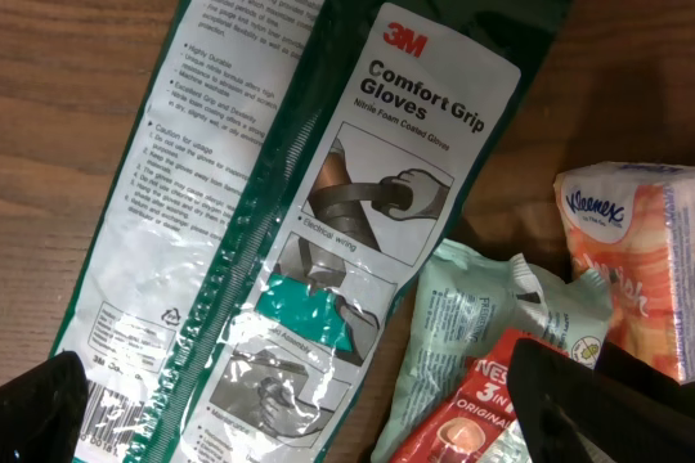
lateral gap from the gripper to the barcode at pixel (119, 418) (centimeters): left: 7.7
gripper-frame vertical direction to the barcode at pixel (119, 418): down
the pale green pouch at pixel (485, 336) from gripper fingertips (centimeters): 10.8
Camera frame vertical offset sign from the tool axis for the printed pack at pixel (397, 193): up
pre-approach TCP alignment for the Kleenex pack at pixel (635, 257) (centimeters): right: 12.3, then up: 0.1
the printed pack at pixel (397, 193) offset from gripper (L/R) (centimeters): right: 4.1
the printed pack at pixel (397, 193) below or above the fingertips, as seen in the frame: above
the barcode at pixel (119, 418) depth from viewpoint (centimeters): 18.8
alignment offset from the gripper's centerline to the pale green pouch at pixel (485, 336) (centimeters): right: 7.9, then down: 3.7
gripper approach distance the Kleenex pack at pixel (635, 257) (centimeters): 5.8
